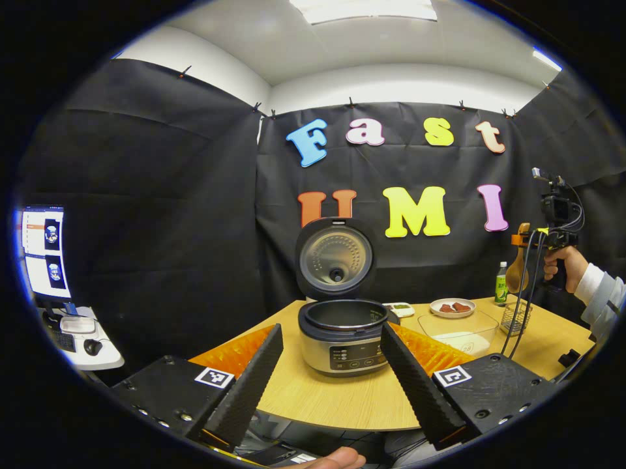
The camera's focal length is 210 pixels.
depth check: point (344,164) beyond point (338,80)?
no
From where this photo was taken, how far away is the green bottle seen at (501,283) (cm)?
57.2 cm
depth from camera for the small compartment tray seen at (400,309)
(Unit: cm)
76.1 cm
From the camera's point of view, is point (252,322) or the rice cooker seen at (342,339) farther away?
point (252,322)
Where along the depth axis is point (167,301), counting from the camera (cm)?
71.5 cm
